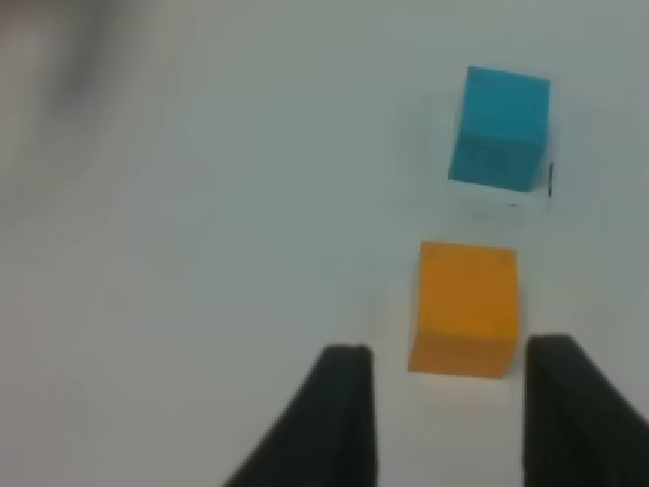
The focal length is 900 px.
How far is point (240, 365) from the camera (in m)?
0.367
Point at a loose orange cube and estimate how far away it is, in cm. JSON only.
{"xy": [466, 310], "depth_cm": 35.0}
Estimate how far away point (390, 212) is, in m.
0.424
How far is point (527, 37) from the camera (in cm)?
51.0
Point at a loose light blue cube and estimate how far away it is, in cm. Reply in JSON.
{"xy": [500, 128], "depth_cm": 41.1}
